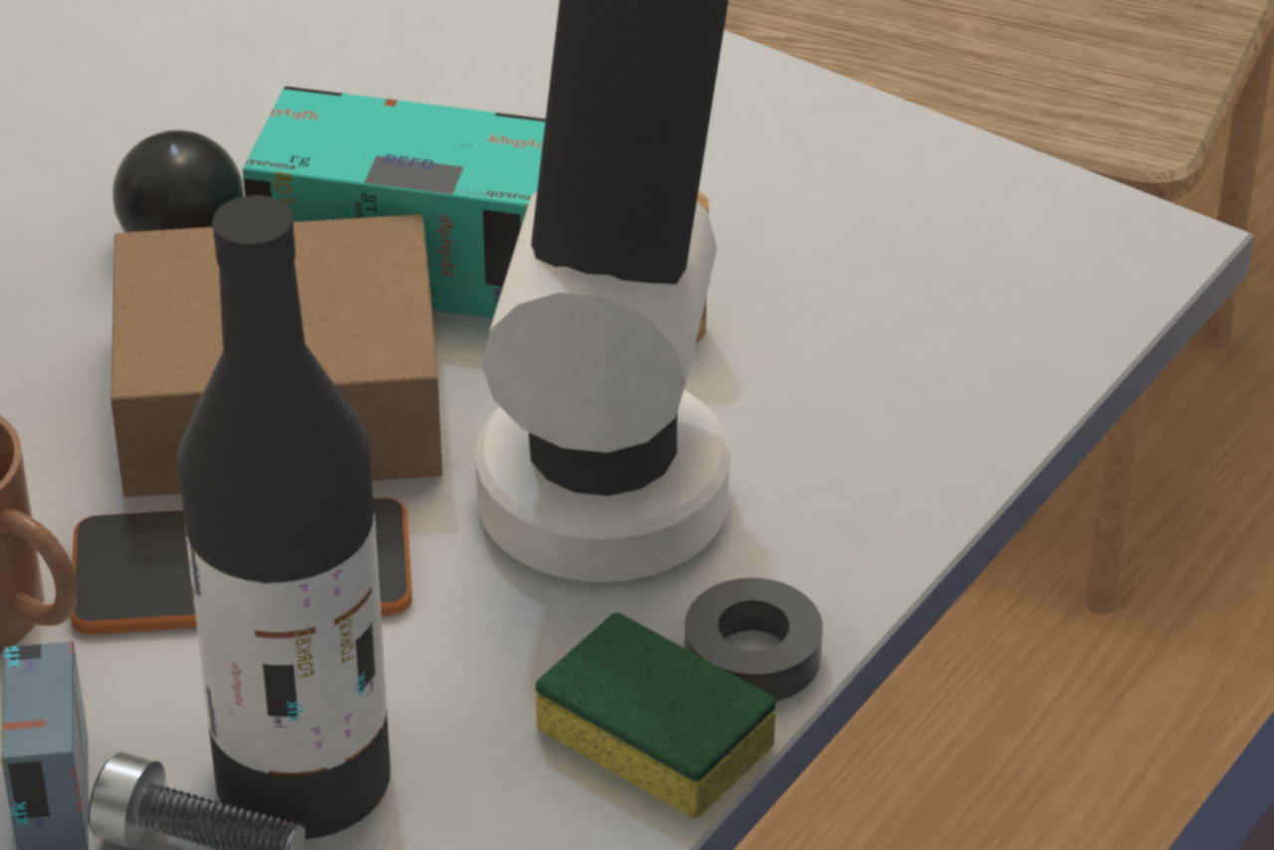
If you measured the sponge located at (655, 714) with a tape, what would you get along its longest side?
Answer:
0.3 ft
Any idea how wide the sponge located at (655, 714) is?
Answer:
0.2 ft
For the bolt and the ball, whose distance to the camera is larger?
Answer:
the ball
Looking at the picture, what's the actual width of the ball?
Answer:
0.2 ft
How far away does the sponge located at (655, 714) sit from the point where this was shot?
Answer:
4.7 ft
